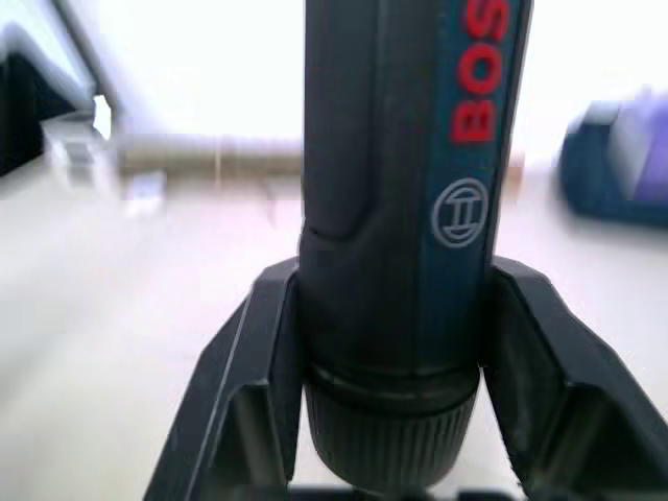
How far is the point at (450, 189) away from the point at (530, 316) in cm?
My estimate is 2.4cm.

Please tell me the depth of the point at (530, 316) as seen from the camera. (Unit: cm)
Maybe 6.4cm.

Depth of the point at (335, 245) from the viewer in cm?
About 6.8cm from the camera.

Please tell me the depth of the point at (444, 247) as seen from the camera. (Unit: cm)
It's 6.4cm away.

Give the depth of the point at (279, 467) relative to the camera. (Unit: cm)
Maybe 6.4cm.

